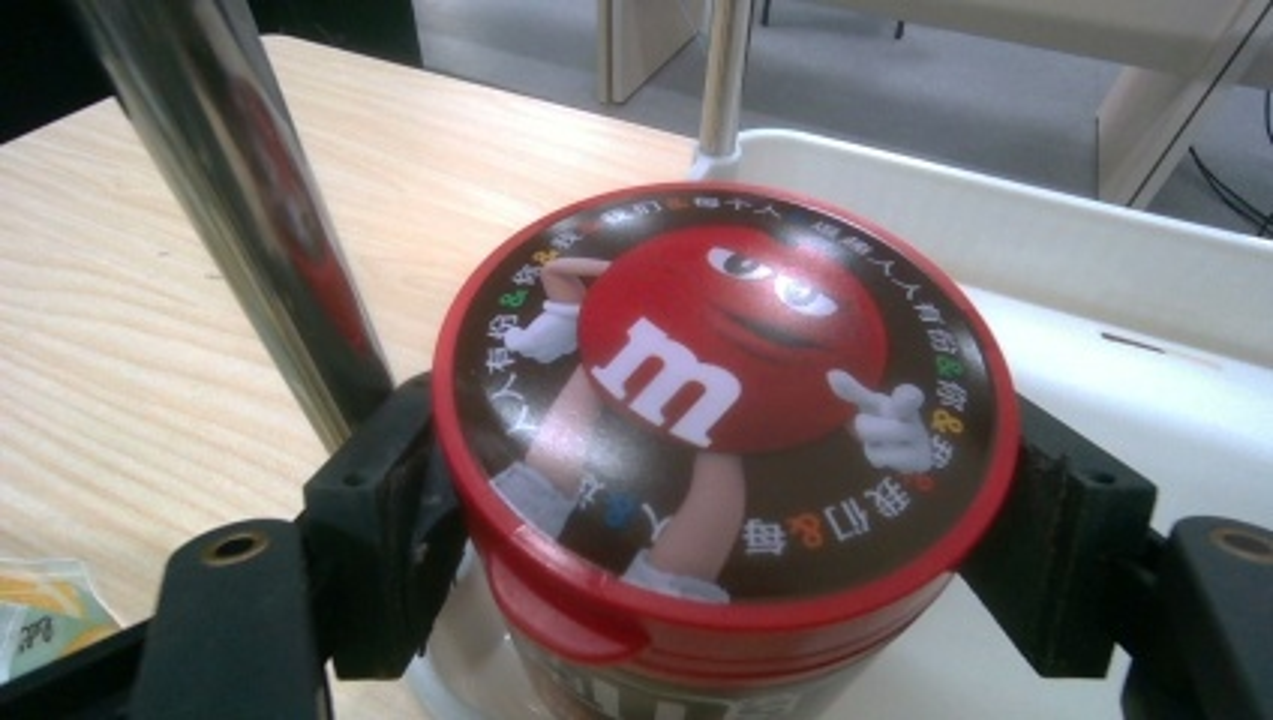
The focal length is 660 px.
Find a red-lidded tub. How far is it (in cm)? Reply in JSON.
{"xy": [728, 400], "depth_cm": 7.2}
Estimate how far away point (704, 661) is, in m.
0.061
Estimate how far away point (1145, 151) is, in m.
1.236
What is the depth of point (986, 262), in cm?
22.6
